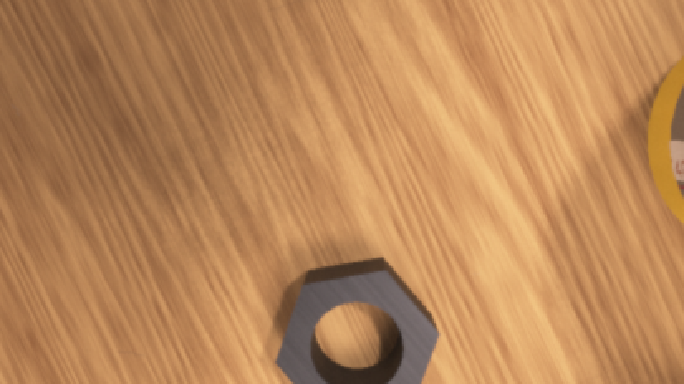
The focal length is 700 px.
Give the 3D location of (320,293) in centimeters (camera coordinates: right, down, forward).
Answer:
(-0.6, 2.7, 18.5)

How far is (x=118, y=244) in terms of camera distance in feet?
0.68

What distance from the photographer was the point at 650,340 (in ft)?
0.67

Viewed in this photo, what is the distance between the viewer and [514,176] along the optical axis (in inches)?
7.95

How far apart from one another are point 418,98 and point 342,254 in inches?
1.98

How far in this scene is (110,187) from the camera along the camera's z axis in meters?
0.20

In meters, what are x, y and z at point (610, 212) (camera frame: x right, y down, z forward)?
(0.078, 0.006, 0.202)

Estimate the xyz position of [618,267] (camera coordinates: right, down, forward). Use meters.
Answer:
(0.080, 0.022, 0.204)

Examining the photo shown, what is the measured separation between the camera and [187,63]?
0.660 feet

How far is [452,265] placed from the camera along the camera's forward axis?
0.20 metres

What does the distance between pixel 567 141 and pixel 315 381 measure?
0.10 metres

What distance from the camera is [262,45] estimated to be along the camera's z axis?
20.0 centimetres

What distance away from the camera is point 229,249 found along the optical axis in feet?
0.68

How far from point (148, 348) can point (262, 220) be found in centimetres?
5.1

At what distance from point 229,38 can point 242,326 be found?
0.08m

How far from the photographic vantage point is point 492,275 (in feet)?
0.67
